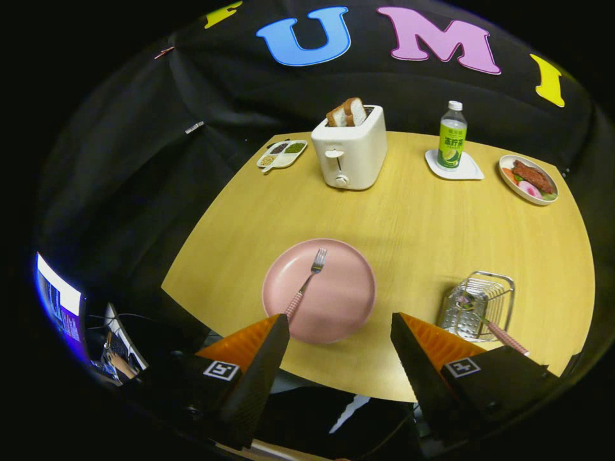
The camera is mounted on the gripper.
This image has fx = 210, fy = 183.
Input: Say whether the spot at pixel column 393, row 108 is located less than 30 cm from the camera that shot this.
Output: No.
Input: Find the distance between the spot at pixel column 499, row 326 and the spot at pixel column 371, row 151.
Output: 44.8 cm.
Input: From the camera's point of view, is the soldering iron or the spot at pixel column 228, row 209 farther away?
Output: I can't find the soldering iron in this picture.
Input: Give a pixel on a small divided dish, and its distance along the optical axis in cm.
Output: column 282, row 154, 68.5 cm
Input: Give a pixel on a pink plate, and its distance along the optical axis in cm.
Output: column 336, row 304, 32.1 cm
